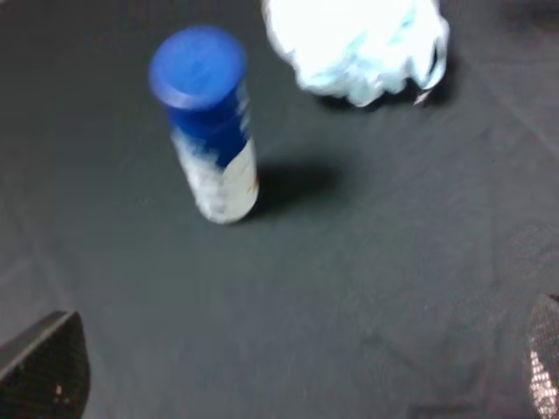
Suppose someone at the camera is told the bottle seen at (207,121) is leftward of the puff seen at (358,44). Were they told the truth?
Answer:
yes
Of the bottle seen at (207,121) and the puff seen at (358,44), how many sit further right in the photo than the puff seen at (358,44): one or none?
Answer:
none
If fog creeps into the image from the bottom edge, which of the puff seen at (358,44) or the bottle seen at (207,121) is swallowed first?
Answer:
the bottle
